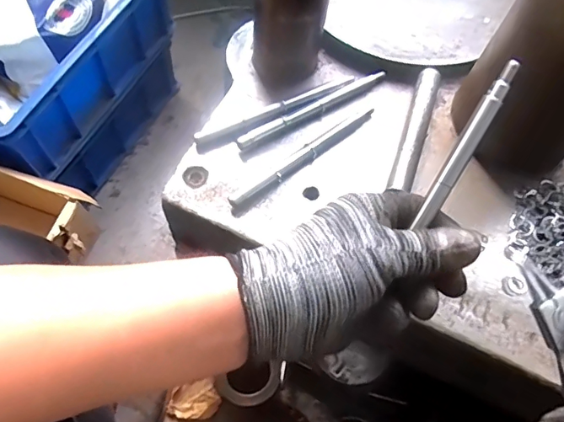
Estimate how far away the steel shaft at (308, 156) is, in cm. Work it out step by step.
Edge pixels: (231, 205), (373, 109)
Real size ≈ 15.3 cm
Size in pixels = √((373 - 231)² + (205 - 109)²) = 171 px
Focal length ≈ 480 px
Depth = focal length · real size / size in pixels = 480 · 15.3 / 171 = 42.9 cm
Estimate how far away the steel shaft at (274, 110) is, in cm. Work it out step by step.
Edge pixels: (195, 142), (354, 79)
Real size ≈ 16.0 cm
Size in pixels = √((354 - 195)² + (142 - 79)²) = 171 px
Depth = focal length · real size / size in pixels = 480 · 16.0 / 171 = 44.9 cm
